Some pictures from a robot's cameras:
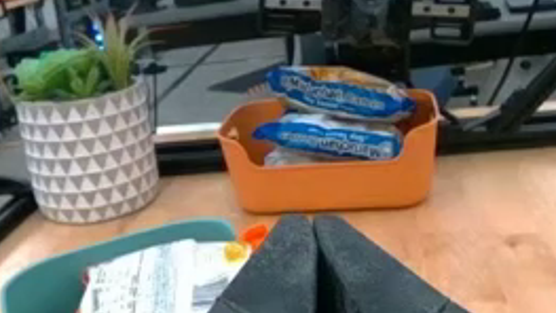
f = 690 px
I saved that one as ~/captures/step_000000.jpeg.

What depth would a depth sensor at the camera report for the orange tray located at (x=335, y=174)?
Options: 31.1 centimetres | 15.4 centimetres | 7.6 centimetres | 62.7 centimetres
62.7 centimetres

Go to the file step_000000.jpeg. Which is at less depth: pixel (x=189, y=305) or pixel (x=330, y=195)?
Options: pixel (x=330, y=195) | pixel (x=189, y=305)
pixel (x=189, y=305)

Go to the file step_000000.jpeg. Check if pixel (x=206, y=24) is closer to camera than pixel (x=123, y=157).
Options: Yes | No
No

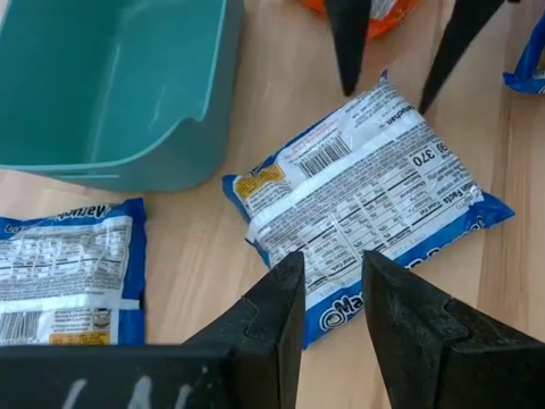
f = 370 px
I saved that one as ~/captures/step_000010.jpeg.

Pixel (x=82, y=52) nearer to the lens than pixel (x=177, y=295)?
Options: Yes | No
No

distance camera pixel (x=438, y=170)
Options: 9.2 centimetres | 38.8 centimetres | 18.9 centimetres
18.9 centimetres

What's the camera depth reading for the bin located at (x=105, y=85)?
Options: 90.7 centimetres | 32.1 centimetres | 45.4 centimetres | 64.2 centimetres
32.1 centimetres

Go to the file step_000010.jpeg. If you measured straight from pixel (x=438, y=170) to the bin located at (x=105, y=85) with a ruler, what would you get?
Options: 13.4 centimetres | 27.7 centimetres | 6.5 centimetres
27.7 centimetres

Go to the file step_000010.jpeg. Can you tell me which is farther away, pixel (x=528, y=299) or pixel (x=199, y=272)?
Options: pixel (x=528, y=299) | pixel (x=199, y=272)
pixel (x=199, y=272)

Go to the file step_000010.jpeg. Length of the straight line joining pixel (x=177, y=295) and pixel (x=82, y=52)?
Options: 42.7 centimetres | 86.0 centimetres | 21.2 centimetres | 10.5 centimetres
21.2 centimetres

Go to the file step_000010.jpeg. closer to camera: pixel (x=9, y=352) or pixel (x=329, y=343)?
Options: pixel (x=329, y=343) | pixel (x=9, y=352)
pixel (x=9, y=352)

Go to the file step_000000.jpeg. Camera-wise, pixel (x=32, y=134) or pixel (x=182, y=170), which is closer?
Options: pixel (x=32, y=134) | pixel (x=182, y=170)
pixel (x=32, y=134)

